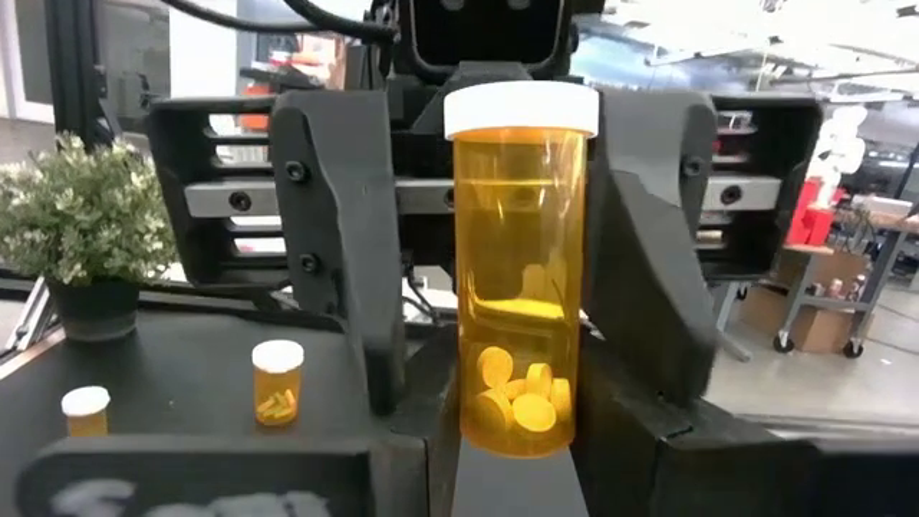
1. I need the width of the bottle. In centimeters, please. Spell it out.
Two centimetres
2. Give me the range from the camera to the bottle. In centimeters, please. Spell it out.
Eight centimetres
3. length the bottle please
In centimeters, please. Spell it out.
Six centimetres
